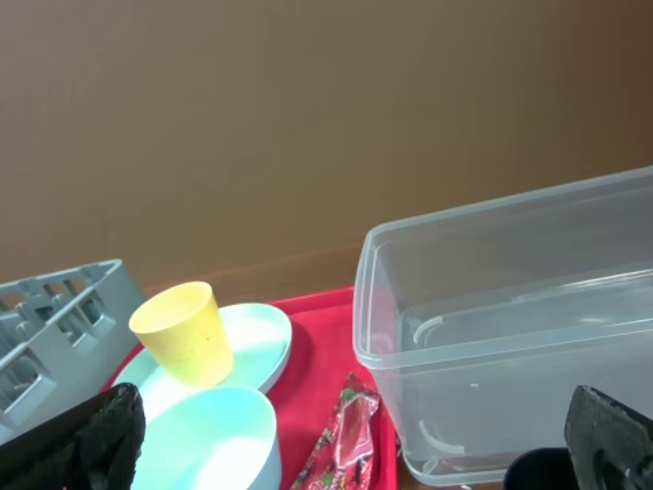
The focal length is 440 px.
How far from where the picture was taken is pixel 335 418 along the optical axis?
327 millimetres

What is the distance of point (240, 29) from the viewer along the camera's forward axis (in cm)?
53.9

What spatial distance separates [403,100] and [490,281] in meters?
0.269

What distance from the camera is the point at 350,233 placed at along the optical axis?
2.077 feet

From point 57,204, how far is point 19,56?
20.4cm

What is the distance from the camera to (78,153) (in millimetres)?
639

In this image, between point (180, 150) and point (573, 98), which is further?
point (180, 150)

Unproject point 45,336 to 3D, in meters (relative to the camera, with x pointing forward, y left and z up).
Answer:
(0.418, 0.256, -0.084)

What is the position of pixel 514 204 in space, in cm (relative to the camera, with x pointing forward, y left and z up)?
(35.6, -15.7, 3.3)

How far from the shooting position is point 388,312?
1.160 ft

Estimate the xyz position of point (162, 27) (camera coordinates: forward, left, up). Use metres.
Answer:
(0.552, 0.200, 0.266)

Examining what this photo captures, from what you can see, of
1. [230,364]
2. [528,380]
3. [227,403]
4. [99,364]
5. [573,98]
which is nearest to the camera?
[528,380]

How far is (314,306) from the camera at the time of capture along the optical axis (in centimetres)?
49.4

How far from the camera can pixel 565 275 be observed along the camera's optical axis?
37.8 cm

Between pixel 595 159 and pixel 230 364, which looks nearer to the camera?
pixel 230 364

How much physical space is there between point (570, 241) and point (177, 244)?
1.757 feet

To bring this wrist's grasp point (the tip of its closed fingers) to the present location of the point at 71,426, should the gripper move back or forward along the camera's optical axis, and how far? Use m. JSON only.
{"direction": "back", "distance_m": 0.020}

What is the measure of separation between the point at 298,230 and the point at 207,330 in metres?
0.272

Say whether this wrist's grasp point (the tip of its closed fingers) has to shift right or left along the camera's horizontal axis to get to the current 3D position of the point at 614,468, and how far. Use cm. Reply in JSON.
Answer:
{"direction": "right", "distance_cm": 4.6}

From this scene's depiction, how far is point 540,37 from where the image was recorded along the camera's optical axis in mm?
496

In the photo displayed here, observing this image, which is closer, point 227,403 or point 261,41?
point 227,403

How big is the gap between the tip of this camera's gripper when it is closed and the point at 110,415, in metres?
0.047

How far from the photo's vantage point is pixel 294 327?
1.558 ft

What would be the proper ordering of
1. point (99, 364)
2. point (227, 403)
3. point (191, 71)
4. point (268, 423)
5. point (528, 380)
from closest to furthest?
point (528, 380), point (268, 423), point (227, 403), point (99, 364), point (191, 71)

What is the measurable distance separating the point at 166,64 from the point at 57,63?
0.146 meters

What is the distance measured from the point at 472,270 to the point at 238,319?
0.854ft

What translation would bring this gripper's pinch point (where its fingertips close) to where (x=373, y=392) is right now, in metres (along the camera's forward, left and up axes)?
(0.251, -0.031, -0.082)
